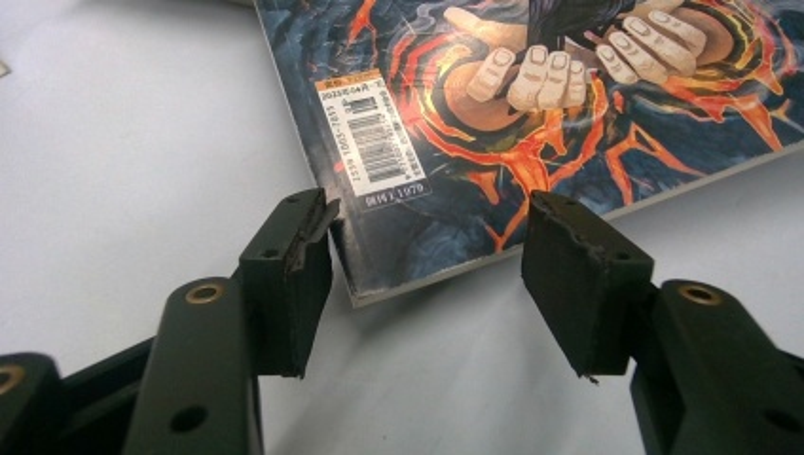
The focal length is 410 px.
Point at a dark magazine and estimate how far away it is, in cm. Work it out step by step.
Pixel: (529, 122)
Edges: (306, 153), (772, 153)
Apparent size = 772 - 306 = 466 px
True size ≈ 13.0 cm
Depth = focal length · true size / apparent size = 410 · 13.0 / 466 = 11.4 cm
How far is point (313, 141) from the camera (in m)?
0.108
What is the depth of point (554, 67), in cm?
12.6
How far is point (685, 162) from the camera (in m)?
0.113
